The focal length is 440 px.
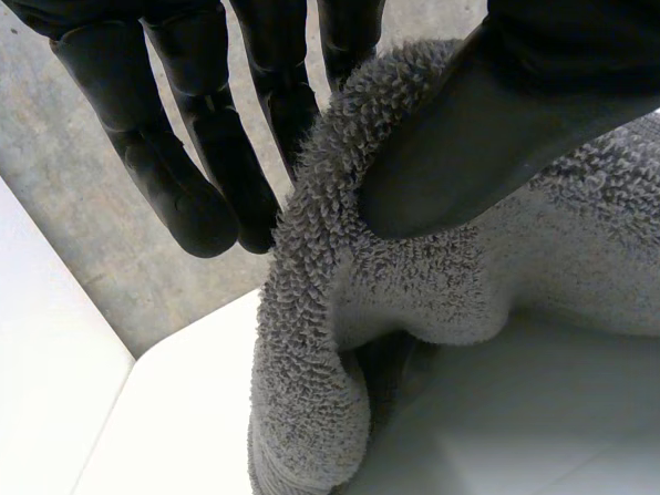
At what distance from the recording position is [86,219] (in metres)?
0.648

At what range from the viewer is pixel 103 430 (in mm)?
512

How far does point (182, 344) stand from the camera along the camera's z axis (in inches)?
25.50

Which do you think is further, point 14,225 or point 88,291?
point 88,291

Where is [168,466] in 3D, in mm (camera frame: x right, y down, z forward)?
(-144, 196, 382)

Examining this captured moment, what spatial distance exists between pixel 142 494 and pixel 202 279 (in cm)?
37.7

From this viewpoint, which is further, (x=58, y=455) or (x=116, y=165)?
(x=116, y=165)

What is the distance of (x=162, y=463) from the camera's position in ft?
1.285

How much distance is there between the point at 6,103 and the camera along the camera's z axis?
0.594 metres

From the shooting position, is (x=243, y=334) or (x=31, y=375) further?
(x=243, y=334)

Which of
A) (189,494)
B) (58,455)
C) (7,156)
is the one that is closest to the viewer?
(189,494)

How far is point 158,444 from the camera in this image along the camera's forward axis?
425 mm

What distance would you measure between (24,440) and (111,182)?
0.369 meters

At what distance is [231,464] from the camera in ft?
1.129

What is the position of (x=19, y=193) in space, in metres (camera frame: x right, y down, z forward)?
(-0.445, -0.078, 0.621)

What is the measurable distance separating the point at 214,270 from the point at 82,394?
10.15 inches

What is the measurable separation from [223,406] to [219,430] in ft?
0.122

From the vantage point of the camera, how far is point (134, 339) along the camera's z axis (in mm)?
700

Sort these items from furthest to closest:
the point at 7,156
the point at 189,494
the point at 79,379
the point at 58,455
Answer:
the point at 7,156 > the point at 79,379 > the point at 58,455 > the point at 189,494

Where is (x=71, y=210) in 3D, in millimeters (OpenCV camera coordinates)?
(-382, -54, 641)

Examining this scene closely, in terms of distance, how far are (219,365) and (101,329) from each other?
0.242m

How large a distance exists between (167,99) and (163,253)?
230mm

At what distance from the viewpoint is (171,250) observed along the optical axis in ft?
2.238
